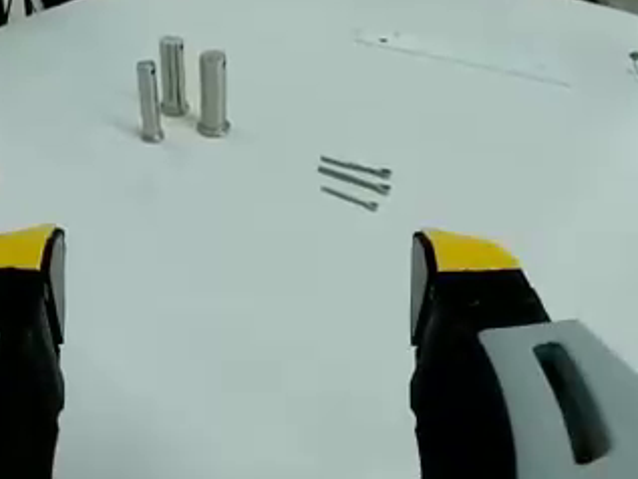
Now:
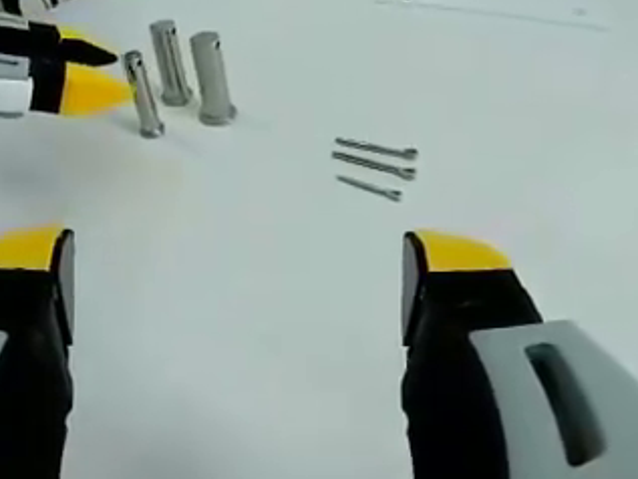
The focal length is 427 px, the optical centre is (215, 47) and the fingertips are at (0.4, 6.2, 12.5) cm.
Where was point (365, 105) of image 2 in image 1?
[346, 130]
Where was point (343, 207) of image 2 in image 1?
[329, 220]
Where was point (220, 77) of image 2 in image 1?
[221, 93]
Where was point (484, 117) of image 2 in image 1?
[450, 149]
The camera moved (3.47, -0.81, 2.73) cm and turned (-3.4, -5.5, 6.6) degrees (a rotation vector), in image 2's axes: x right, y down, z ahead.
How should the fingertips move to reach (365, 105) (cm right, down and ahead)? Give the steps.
In image 1: (346, 130)
Lens distortion: small
Corrected for the turn = (346, 130) rotated by (3.4, 5.5, -6.6) degrees = (398, 88)
Shift in x = 398 - 365 = 33 px
Pixels from centre = 398 - 215 = 183 px
Depth = (focal length * move right - pixels from centre * move ahead) / shift = (427 * 3.47 - 183 * 2.73) / 33 = (1481.69 - 499.59) / 33 = 982.1 / 33 = 29.8 cm
Right of the camera ~ 11.0 cm
Down from the camera ~ 4.2 cm
Offset = (right, down, depth) - fingertips = (11.0, 4.2, 29.8) - (0.4, 6.2, 12.5) = (10.6, -2.0, 17.3) cm
Between the fingers? no
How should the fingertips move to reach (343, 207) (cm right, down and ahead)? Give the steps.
In image 1: (329, 220)
Lens distortion: large, but it mostly cancels out here
Corrected for the turn = (329, 220) rotated by (3.4, 5.5, -6.6) degrees = (389, 180)
Shift in x = 389 - 343 = 46 px
Pixels from centre = 389 - 215 = 174 px
Depth = (focal length * move right - pixels from centre * move ahead) / shift = (427 * 3.47 - 174 * 2.73) / 46 = (1481.69 - 475.02) / 46 = 1006.67 / 46 = 21.9 cm
Right of the camera ~ 7.2 cm
Down from the camera ~ 9.0 cm
Offset = (right, down, depth) - fingertips = (7.2, 9.0, 21.9) - (0.4, 6.2, 12.5) = (6.8, 2.8, 9.4) cm
Between the fingers? no
